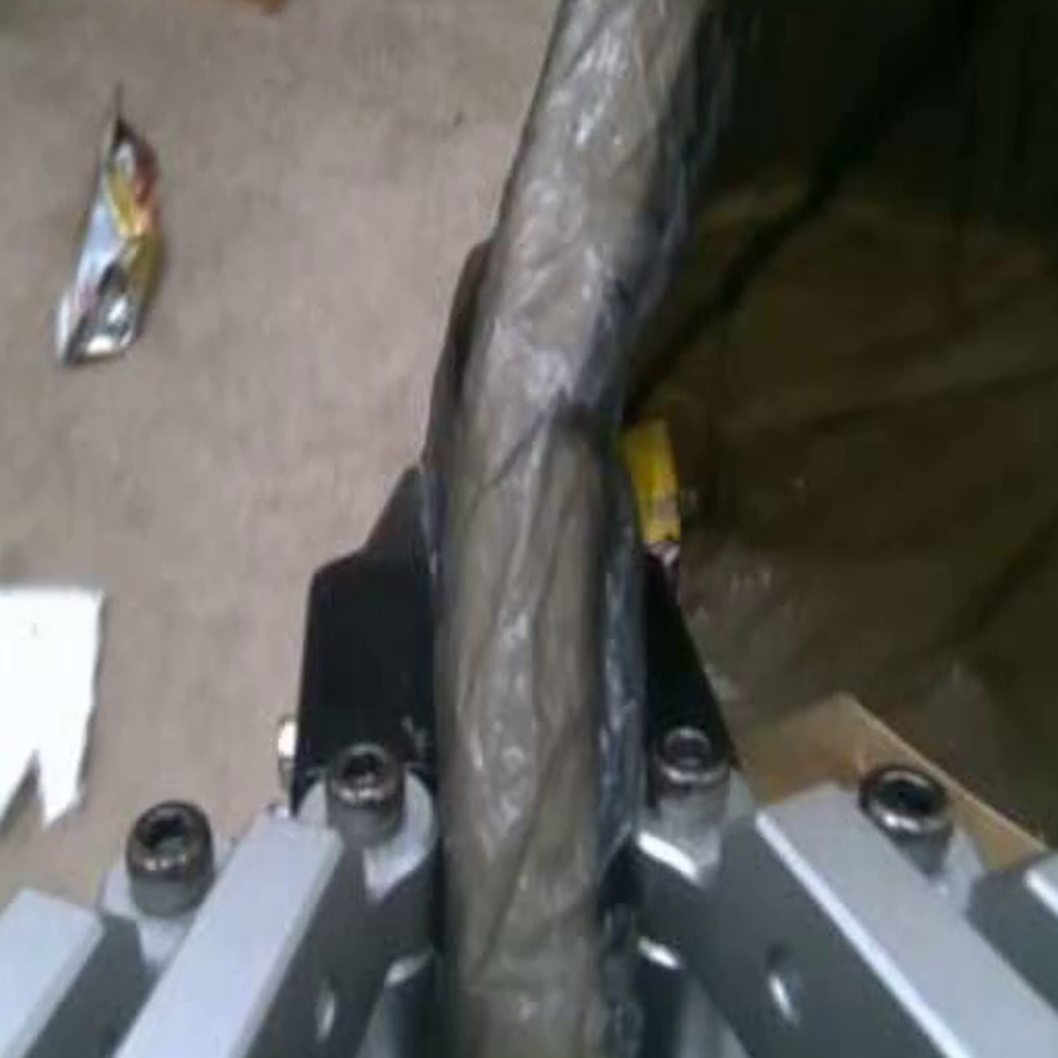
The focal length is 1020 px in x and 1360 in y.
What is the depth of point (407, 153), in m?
0.94
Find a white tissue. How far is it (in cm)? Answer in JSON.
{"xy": [1, 731], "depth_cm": 56.8}
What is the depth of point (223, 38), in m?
1.02
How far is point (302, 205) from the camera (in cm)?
87.6
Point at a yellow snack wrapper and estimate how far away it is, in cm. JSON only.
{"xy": [110, 256], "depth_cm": 77.1}
